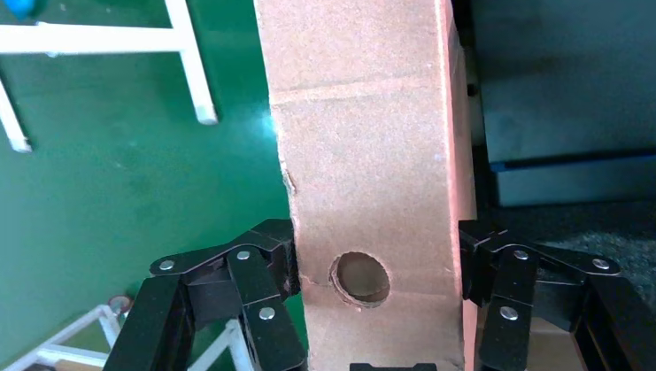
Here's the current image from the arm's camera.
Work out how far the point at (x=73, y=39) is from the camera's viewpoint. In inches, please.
33.2 in
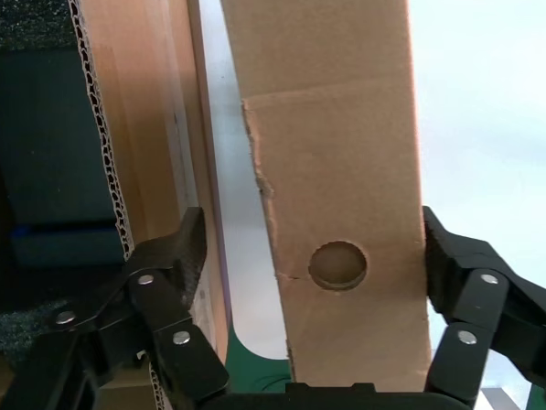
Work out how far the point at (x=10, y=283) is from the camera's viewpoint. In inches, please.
16.0 in
